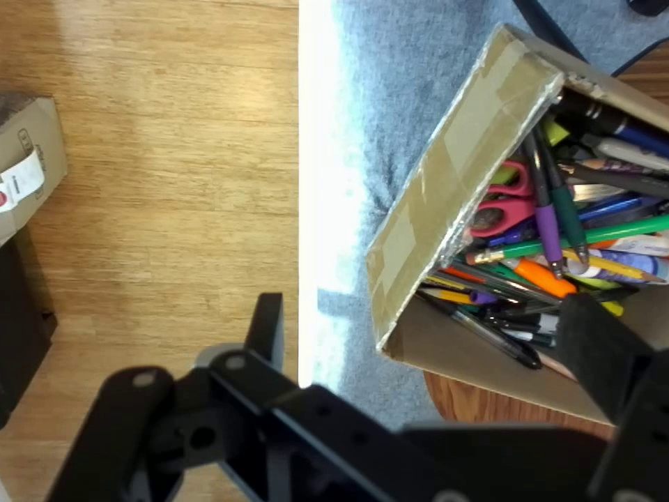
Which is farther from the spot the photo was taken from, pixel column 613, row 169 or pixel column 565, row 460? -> I think pixel column 613, row 169.
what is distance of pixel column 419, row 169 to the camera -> I'd say 353mm.
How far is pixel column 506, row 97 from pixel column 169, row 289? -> roughly 1444mm
